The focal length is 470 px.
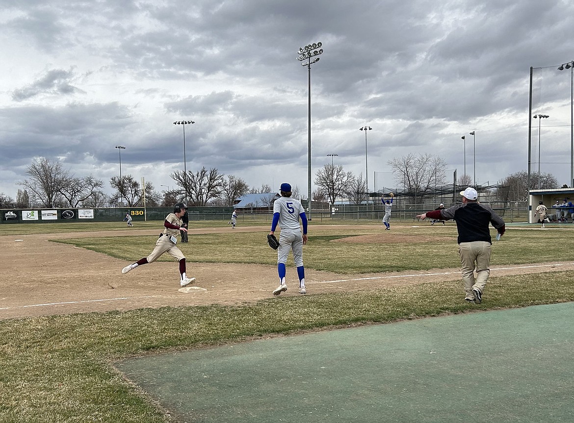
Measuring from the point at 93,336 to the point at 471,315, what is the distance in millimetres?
5128

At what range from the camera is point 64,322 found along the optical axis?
255 inches

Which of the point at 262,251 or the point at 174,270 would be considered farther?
the point at 262,251

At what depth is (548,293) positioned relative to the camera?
8.05 meters

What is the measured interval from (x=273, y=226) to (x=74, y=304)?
3.64m

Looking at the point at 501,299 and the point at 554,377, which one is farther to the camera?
the point at 501,299

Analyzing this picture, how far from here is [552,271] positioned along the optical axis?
35.0 feet

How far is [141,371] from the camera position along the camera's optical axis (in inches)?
178

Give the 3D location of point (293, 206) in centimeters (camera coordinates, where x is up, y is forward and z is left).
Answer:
(9, 852, -11)

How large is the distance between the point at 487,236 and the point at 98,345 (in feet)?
19.4

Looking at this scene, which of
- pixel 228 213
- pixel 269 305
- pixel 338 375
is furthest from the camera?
pixel 228 213

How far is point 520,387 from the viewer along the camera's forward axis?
397 centimetres

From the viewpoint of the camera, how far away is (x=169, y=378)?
14.2ft

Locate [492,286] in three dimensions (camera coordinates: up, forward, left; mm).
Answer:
(-1420, 8875, -3909)

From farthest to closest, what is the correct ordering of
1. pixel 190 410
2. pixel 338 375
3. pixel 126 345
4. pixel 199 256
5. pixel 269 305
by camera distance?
1. pixel 199 256
2. pixel 269 305
3. pixel 126 345
4. pixel 338 375
5. pixel 190 410

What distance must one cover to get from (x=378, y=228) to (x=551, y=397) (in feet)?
105

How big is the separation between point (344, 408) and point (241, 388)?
3.11 ft

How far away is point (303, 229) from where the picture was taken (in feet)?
28.4

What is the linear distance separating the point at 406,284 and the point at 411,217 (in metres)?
46.2

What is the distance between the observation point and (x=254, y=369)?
14.9ft

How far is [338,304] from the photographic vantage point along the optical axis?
24.5ft

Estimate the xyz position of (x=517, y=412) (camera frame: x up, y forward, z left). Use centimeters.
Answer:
(-151, 348, -172)

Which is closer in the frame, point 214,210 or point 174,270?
point 174,270
